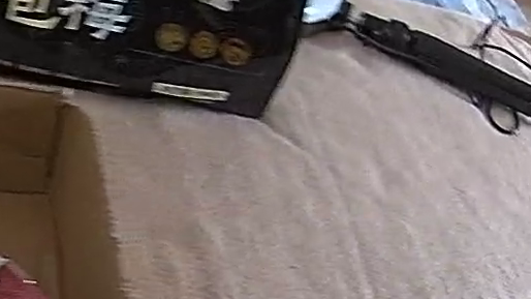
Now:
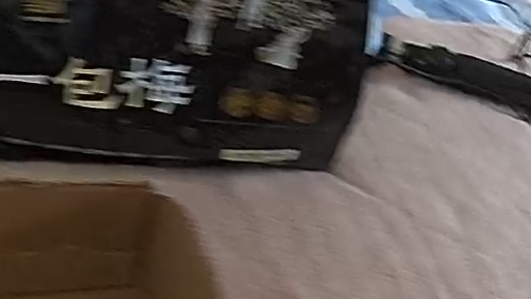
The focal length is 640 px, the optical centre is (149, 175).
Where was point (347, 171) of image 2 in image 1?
[278, 121]
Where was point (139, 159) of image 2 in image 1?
[72, 82]
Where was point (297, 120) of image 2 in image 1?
[228, 62]
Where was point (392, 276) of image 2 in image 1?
[302, 225]
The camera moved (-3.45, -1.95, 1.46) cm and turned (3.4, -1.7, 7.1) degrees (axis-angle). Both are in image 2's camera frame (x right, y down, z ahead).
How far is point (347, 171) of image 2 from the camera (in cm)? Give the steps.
Same point in image 1: (278, 121)
Lens distortion: too large to triangulate
Depth by eye ≈ 40.9 cm
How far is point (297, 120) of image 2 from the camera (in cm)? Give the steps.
Same point in image 1: (228, 62)
Lens distortion: small
With the camera's turn undone = (228, 62) rotated by (-3.4, 1.7, -7.1) degrees = (234, 90)
Parallax in x = 234 − 297 = -63 px
Pixels from centre = 234 − 149 = 85 px
Depth = (focal length × move right − pixels from centre × move ahead) ÷ parallax = (640 × (-3.45) − 85 × 1.46) ÷ (-63) = (-2208 − 124.1) ÷ (-63) = -2332.1 ÷ (-63) = 37.0 cm
